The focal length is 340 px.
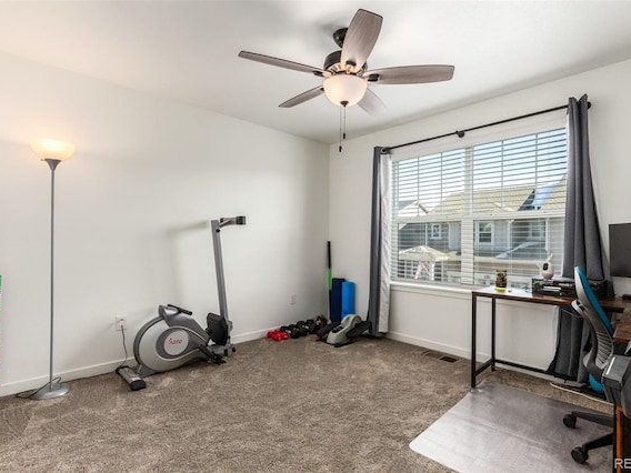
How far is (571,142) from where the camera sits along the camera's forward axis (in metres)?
2.56

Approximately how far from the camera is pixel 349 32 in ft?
5.49

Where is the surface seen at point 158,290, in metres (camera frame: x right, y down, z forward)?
(-1.51, 0.52, 3.31)

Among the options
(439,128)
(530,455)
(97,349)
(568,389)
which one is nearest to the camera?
(530,455)

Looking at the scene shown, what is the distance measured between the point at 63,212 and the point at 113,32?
1.46 meters

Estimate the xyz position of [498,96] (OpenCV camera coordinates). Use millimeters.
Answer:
(1740, -1335, 3107)

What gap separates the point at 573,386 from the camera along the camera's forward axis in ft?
8.39

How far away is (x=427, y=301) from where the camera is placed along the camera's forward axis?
145 inches

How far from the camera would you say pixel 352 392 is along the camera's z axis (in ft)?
8.47

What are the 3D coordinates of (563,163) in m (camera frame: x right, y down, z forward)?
(2.12, -0.62, 2.76)

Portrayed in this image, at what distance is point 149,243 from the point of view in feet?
10.7

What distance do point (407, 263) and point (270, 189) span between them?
1902 mm

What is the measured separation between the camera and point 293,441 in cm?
196

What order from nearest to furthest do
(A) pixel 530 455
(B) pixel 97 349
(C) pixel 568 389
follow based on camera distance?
1. (A) pixel 530 455
2. (C) pixel 568 389
3. (B) pixel 97 349

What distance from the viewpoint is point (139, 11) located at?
81.7 inches

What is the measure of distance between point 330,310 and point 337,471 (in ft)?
9.37

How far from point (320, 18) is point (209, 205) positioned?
7.28 feet

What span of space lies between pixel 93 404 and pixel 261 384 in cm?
116

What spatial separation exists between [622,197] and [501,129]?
3.69 feet

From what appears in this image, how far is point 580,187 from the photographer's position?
99.3 inches

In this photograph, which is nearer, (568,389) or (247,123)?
(568,389)

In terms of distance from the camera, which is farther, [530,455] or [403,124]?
[403,124]

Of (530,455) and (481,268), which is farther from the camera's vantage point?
(481,268)
